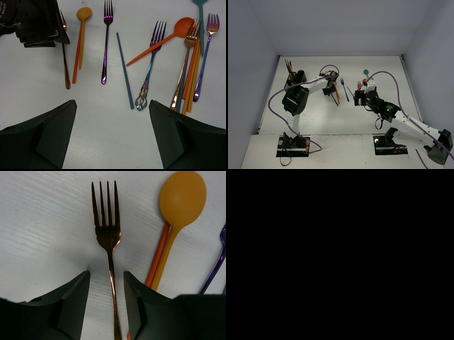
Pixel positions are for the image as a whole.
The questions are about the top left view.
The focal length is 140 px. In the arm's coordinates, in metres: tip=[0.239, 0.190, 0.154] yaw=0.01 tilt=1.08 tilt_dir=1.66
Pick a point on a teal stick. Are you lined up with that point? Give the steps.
Teal stick: pixel (125, 70)
Spot straight below the gripper: (123, 109)
Gap right in the picture ~ 0.006 m
Gap up in the picture ~ 0.086 m
Picture right, in the arm's axes = (cos(yaw), sin(yaw)) = (cos(0.01), sin(0.01)) = (1.000, 0.010)
Picture up, in the arm's axes = (-sin(yaw), cos(yaw)) = (-0.010, 1.000)
Move = gap right * picture right + gap up * picture up = 0.006 * (1.000, 0.010) + 0.086 * (-0.010, 1.000) = (0.005, 0.086) m
Target = tip + move = (0.239, 0.190) + (0.005, 0.086) = (0.244, 0.276) m
Length of the move = sqrt(0.005**2 + 0.086**2) = 0.086 m
Lined up (within 0.02 m)? 0.086 >= 0.02, so no
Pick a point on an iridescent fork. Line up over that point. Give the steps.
Iridescent fork: pixel (151, 60)
Spot straight below the gripper: (123, 109)
Gap right in the picture ~ 0.065 m
Gap up in the picture ~ 0.105 m
Picture right, in the arm's axes = (cos(yaw), sin(yaw)) = (cos(0.01), sin(0.01)) = (1.000, 0.010)
Picture up, in the arm's axes = (-sin(yaw), cos(yaw)) = (-0.010, 1.000)
Move = gap right * picture right + gap up * picture up = 0.065 * (1.000, 0.010) + 0.105 * (-0.010, 1.000) = (0.064, 0.106) m
Target = tip + move = (0.239, 0.190) + (0.064, 0.106) = (0.303, 0.296) m
Length of the move = sqrt(0.064**2 + 0.106**2) = 0.124 m
Lined up already (within 0.02 m)? 0.124 >= 0.02, so no
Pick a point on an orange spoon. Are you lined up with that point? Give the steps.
Orange spoon: pixel (183, 27)
Spot straight below the gripper: (123, 109)
Gap right in the picture ~ 0.139 m
Gap up in the picture ~ 0.178 m
Picture right, in the arm's axes = (cos(yaw), sin(yaw)) = (cos(0.01), sin(0.01)) = (1.000, 0.010)
Picture up, in the arm's axes = (-sin(yaw), cos(yaw)) = (-0.010, 1.000)
Move = gap right * picture right + gap up * picture up = 0.139 * (1.000, 0.010) + 0.178 * (-0.010, 1.000) = (0.137, 0.179) m
Target = tip + move = (0.239, 0.190) + (0.137, 0.179) = (0.376, 0.369) m
Length of the move = sqrt(0.137**2 + 0.179**2) = 0.225 m
Lined up (within 0.02 m)? 0.225 >= 0.02, so no
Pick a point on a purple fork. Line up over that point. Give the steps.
Purple fork: pixel (106, 35)
Spot straight below the gripper: (123, 109)
Gap right in the picture ~ -0.036 m
Gap up in the picture ~ 0.177 m
Picture right, in the arm's axes = (cos(yaw), sin(yaw)) = (cos(0.01), sin(0.01)) = (1.000, 0.010)
Picture up, in the arm's axes = (-sin(yaw), cos(yaw)) = (-0.010, 1.000)
Move = gap right * picture right + gap up * picture up = -0.036 * (1.000, 0.010) + 0.177 * (-0.010, 1.000) = (-0.038, 0.177) m
Target = tip + move = (0.239, 0.190) + (-0.038, 0.177) = (0.201, 0.367) m
Length of the move = sqrt((-0.038)**2 + 0.177**2) = 0.181 m
Lined up already (within 0.02 m)? 0.181 >= 0.02, so no
